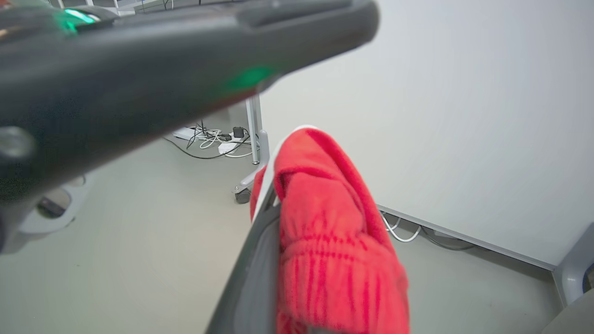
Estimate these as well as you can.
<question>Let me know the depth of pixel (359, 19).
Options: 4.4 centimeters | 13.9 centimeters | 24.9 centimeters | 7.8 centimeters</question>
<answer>7.8 centimeters</answer>
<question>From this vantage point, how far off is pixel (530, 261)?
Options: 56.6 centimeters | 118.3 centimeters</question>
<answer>56.6 centimeters</answer>
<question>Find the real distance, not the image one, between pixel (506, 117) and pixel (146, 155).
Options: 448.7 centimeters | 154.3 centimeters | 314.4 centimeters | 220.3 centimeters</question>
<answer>154.3 centimeters</answer>
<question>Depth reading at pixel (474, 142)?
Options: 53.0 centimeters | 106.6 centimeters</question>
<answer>53.0 centimeters</answer>
